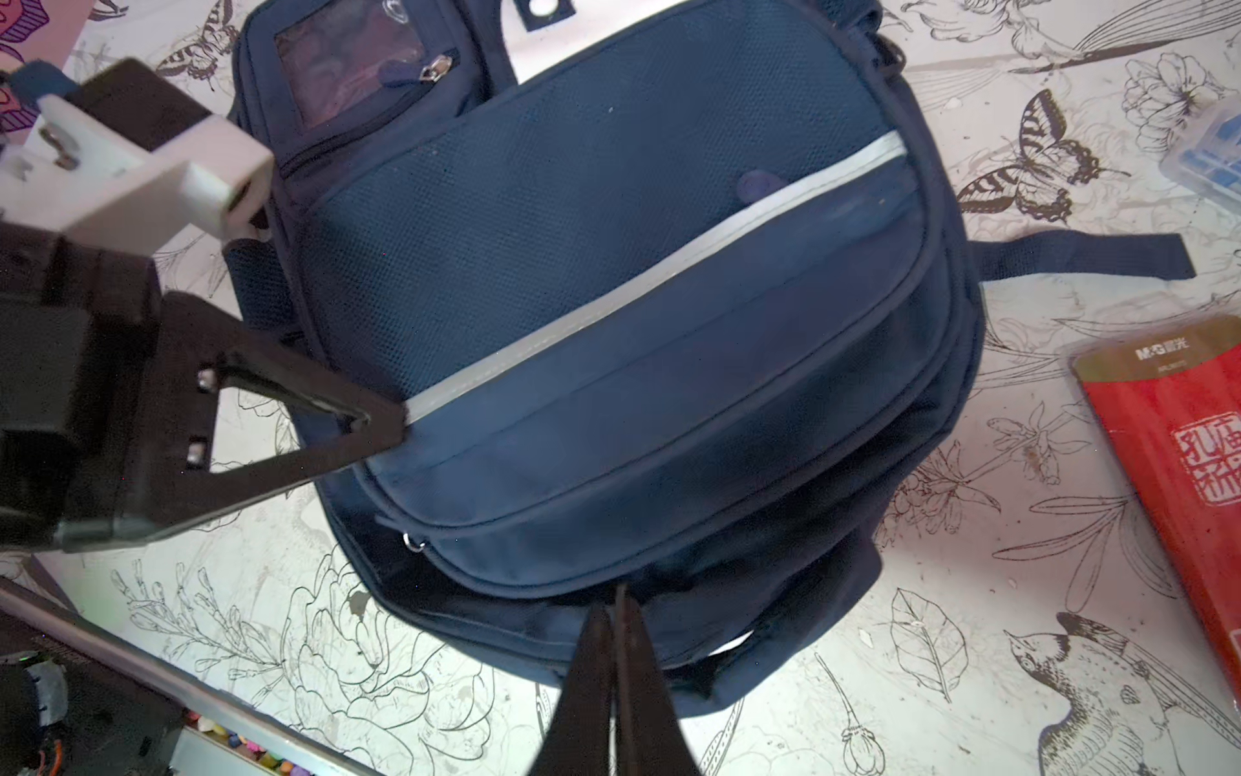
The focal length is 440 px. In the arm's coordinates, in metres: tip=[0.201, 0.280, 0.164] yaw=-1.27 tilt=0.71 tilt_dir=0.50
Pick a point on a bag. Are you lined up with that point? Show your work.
Bag: pixel (644, 262)
Where the gripper would land, going straight down: (636, 566)
Error right in the picture ≈ 0.006 m
Error up in the picture ≈ 0.110 m
Picture right, in the arm's axes = (cos(yaw), sin(yaw)) = (cos(-1.27), sin(-1.27)) = (0.296, -0.955)
Picture up, in the arm's axes = (-sin(yaw), cos(yaw)) = (0.955, 0.296)
Move = error right × picture right + error up × picture up = 0.006 × (0.296, -0.955) + 0.110 × (0.955, 0.296) = (0.107, 0.027) m
Goal = tip + move = (0.201, 0.280) + (0.107, 0.027) = (0.308, 0.307) m
Distance to move = √(0.107² + 0.027²) = 0.110 m
Lined up (within 0.02 m)? 0.110 ≥ 0.02, so no
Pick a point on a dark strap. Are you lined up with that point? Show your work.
Dark strap: pixel (1049, 251)
Where the gripper would land, going straight down: (636, 566)
Error right in the picture ≈ 0.218 m
Error up in the picture ≈ 0.141 m
Picture right, in the arm's axes = (cos(yaw), sin(yaw)) = (cos(-1.27), sin(-1.27)) = (0.296, -0.955)
Picture up, in the arm's axes = (-sin(yaw), cos(yaw)) = (0.955, 0.296)
Move = error right × picture right + error up × picture up = 0.218 × (0.296, -0.955) + 0.141 × (0.955, 0.296) = (0.199, -0.166) m
Goal = tip + move = (0.201, 0.280) + (0.199, -0.166) = (0.400, 0.114) m
Distance to move = √(0.199² + (-0.166)²) = 0.259 m
Lined up (within 0.02 m)? 0.259 ≥ 0.02, so no
